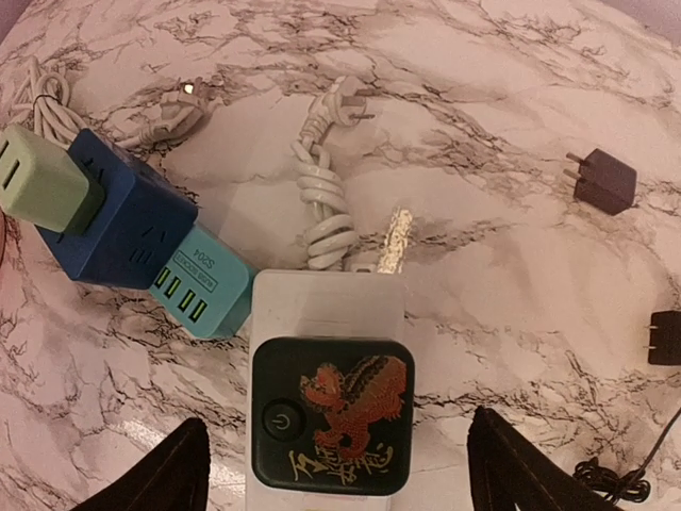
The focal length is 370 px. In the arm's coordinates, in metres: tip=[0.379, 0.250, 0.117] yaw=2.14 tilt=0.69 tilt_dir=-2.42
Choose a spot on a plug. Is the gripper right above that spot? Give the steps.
Plug: at (202, 286)
Where the gripper would land: (342, 423)
Gap right in the image ≈ -0.081 m
Gap up in the image ≈ 0.055 m
Image right, in the arm's axes = (cos(yaw), sin(yaw)) = (cos(2.14), sin(2.14)) = (-0.539, 0.842)
Image up, in the arm's axes = (-sin(yaw), cos(yaw)) = (-0.842, -0.539)
Move = gap right × image right + gap up × image up = -0.081 × (-0.539, 0.842) + 0.055 × (-0.842, -0.539) = (-0.003, -0.098) m
Target = tip + move = (0.379, 0.250) + (-0.003, -0.098) = (0.376, 0.152) m
Length of the move = √((-0.003)² + (-0.098)²) = 0.098 m
Lined up (within 0.02 m)? 0.098 ≥ 0.02, so no
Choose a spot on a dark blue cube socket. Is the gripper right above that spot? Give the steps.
Dark blue cube socket: at (145, 217)
Where the gripper would land: (342, 423)
Gap right in the image ≈ -0.094 m
Gap up in the image ≈ 0.083 m
Image right, in the arm's axes = (cos(yaw), sin(yaw)) = (cos(2.14), sin(2.14)) = (-0.539, 0.842)
Image up, in the arm's axes = (-sin(yaw), cos(yaw)) = (-0.842, -0.539)
Move = gap right × image right + gap up × image up = -0.094 × (-0.539, 0.842) + 0.083 × (-0.842, -0.539) = (-0.019, -0.124) m
Target = tip + move = (0.379, 0.250) + (-0.019, -0.124) = (0.360, 0.126) m
Length of the move = √((-0.019)² + (-0.124)²) = 0.125 m
Lined up (within 0.02 m)? 0.125 ≥ 0.02, so no
